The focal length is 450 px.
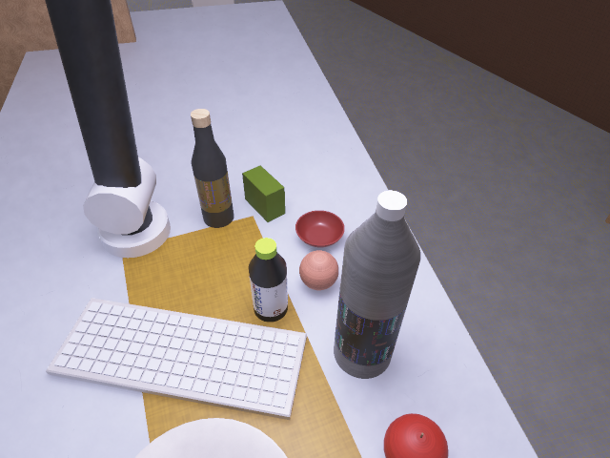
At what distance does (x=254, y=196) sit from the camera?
86.9 centimetres

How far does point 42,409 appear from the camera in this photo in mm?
620

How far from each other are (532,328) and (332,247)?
4.004 ft

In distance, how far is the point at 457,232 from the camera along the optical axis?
203.2 cm

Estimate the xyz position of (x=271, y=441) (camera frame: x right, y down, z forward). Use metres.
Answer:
(-0.043, 0.271, 0.574)

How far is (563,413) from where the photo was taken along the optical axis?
1465 millimetres

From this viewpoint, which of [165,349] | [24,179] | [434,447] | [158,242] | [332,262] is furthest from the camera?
[24,179]

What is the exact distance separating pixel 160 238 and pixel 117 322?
0.575 feet

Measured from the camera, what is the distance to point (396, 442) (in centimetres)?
53.4

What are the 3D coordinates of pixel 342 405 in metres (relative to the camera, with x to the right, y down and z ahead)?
(0.053, 0.246, 0.628)

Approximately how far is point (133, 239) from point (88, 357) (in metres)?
0.219

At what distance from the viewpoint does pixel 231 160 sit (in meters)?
1.013

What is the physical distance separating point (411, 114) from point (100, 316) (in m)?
2.378

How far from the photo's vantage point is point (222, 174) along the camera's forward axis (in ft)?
2.573

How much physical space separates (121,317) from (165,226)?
18.7 cm

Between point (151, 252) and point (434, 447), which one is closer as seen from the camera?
point (434, 447)

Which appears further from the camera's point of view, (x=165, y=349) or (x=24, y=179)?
(x=24, y=179)

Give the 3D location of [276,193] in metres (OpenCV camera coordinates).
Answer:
(-0.053, -0.067, 0.840)

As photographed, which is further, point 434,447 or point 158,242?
point 158,242

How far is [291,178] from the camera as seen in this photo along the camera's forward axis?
970mm

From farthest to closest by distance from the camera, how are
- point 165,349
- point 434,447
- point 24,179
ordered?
point 24,179, point 165,349, point 434,447

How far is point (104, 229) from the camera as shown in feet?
2.513

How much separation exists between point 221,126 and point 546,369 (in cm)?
137.0
